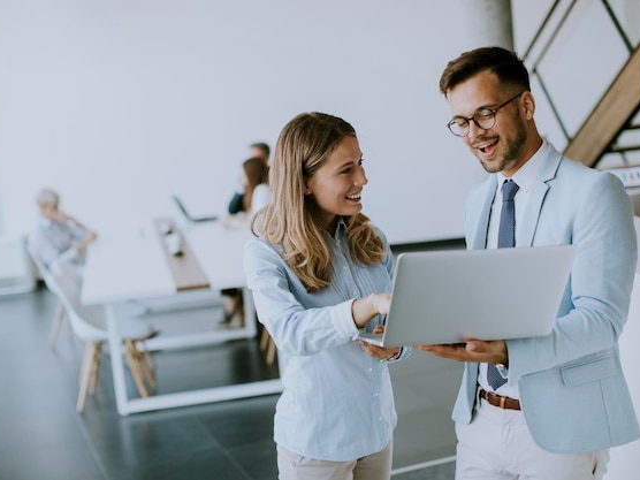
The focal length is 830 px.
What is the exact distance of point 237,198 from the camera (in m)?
7.59

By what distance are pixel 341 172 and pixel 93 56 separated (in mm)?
7834

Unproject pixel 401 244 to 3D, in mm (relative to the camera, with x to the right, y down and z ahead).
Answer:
(1018, 58, 10384)

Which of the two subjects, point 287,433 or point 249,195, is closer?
point 287,433

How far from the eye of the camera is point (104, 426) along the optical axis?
4992 millimetres

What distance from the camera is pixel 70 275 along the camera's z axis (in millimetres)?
5689

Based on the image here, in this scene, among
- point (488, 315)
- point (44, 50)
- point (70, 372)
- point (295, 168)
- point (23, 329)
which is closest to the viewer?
point (488, 315)

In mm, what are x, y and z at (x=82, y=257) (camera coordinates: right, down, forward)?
(-2124, 154, 7347)

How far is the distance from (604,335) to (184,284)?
3.50 meters

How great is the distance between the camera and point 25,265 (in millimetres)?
9403

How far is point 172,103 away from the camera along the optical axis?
31.1ft

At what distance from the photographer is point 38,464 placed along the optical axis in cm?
448

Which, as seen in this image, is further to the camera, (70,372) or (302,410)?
(70,372)

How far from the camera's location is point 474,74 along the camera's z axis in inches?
76.9

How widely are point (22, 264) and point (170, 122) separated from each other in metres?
2.34

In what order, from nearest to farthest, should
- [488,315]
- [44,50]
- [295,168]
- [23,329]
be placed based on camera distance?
[488,315] → [295,168] → [23,329] → [44,50]

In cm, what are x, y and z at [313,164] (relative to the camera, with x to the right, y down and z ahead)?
(-2, -19, 209)

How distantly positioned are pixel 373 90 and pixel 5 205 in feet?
14.8

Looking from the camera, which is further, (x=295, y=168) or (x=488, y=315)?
(x=295, y=168)

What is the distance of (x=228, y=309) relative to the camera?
7.13 metres

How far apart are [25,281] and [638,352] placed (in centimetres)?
816

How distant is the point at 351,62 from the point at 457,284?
8503mm

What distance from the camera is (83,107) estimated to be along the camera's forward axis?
9288 millimetres
